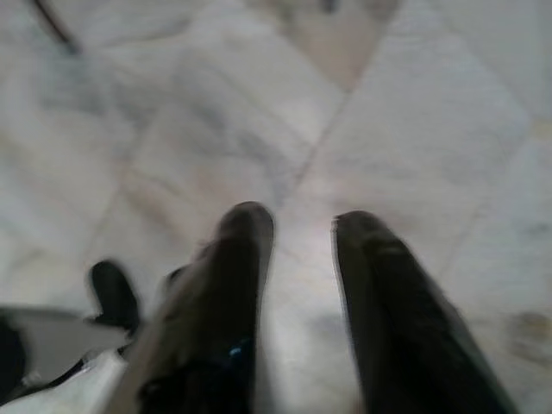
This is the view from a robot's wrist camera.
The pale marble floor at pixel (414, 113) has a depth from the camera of 650 millimetres.
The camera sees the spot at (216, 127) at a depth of 643 millimetres.
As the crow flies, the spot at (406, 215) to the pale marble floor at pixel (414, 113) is 192 millimetres.
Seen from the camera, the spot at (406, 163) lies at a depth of 652 millimetres.
